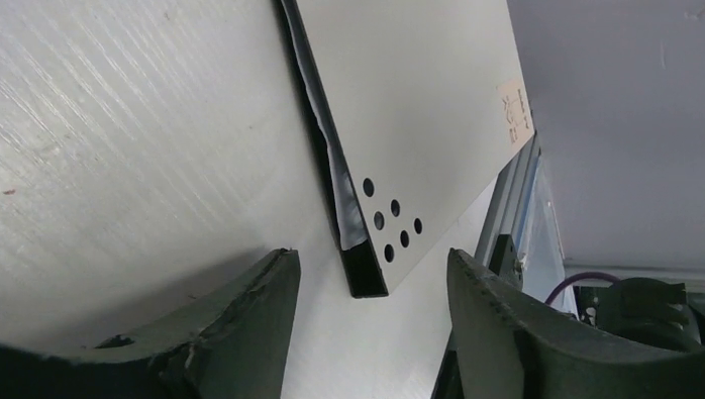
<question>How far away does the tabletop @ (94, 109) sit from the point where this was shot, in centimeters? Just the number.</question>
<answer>11.2</answer>
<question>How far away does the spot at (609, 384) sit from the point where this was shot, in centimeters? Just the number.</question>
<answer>4.4</answer>
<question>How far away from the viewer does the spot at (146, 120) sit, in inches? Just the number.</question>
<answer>4.9</answer>
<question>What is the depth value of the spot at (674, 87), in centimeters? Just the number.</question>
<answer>45.1</answer>
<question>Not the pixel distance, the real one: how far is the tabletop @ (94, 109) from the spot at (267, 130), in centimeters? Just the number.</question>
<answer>5.9</answer>
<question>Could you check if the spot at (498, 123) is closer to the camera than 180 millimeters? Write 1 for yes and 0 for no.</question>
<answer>0</answer>
